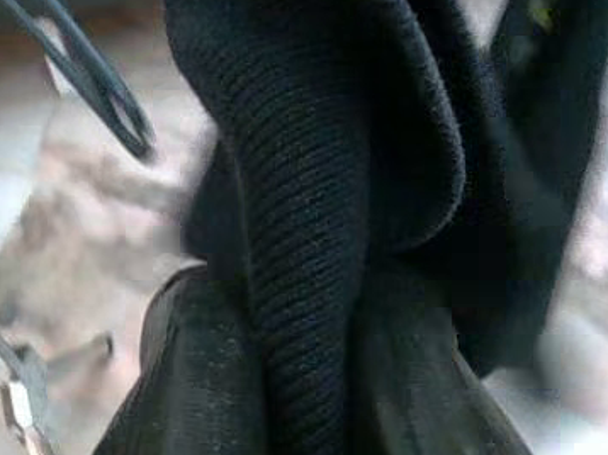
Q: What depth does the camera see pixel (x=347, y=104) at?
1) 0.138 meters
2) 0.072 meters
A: 2) 0.072 meters
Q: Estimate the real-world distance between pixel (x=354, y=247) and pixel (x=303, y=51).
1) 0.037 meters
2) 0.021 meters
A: 2) 0.021 meters
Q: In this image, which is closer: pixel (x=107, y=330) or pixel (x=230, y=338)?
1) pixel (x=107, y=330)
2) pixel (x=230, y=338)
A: 2) pixel (x=230, y=338)
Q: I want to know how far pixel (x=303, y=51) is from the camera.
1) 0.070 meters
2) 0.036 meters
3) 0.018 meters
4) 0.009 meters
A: 1) 0.070 meters
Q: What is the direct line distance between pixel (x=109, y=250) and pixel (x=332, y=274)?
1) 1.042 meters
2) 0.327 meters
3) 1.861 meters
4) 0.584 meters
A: 1) 1.042 meters
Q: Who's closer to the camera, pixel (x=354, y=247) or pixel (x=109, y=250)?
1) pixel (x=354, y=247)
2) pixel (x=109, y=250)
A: 1) pixel (x=354, y=247)
